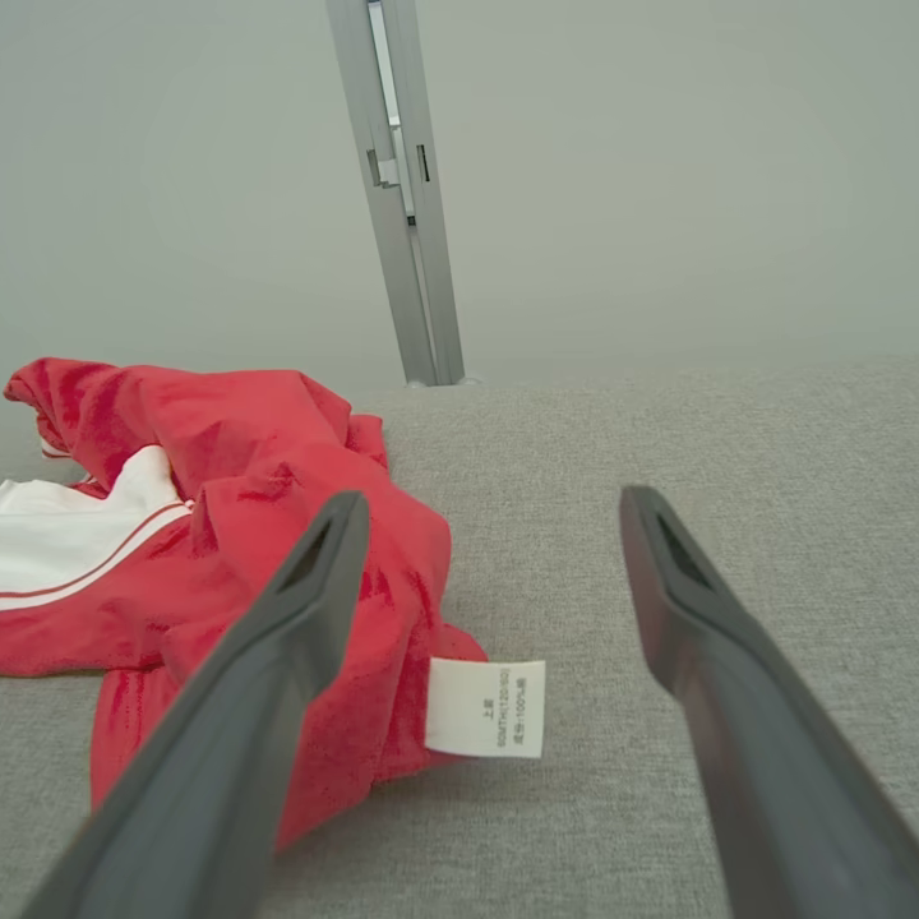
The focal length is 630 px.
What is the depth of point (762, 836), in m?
0.059
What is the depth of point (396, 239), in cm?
69.8
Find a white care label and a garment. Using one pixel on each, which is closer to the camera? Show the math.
White care label: pixel (485, 703), depth ≈ 17.0 cm
Garment: pixel (98, 576), depth ≈ 27.7 cm
Depths: 17.0 < 27.7
Closer: white care label
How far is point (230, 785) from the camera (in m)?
0.063
